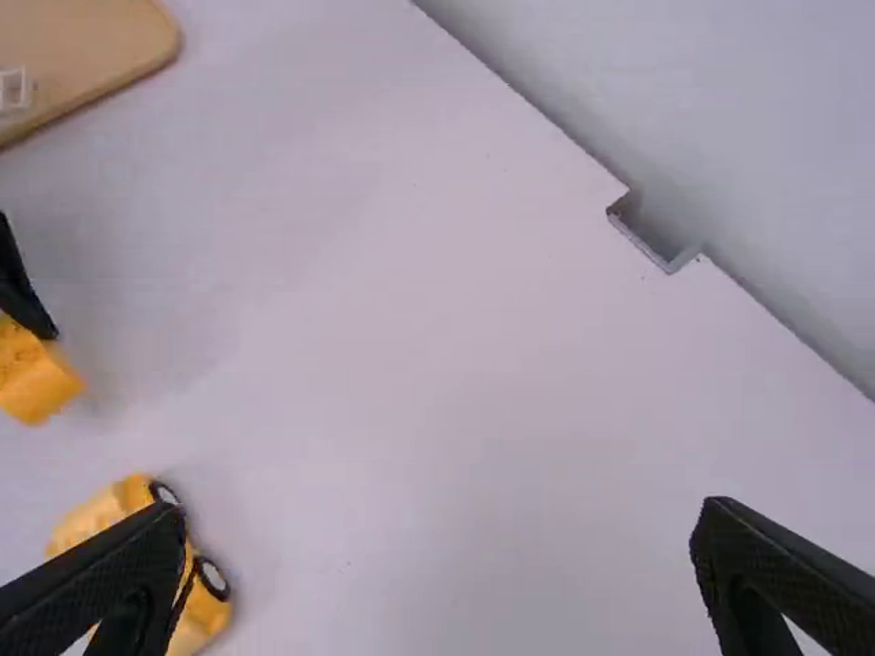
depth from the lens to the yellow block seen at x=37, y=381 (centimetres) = 26
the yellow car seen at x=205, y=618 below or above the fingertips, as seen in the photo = below
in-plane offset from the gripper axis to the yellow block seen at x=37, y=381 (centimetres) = left by 20, then down by 6
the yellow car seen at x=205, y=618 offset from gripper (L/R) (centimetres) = left by 11
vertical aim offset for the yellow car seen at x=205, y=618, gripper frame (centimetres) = down by 16
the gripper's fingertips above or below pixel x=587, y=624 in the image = above
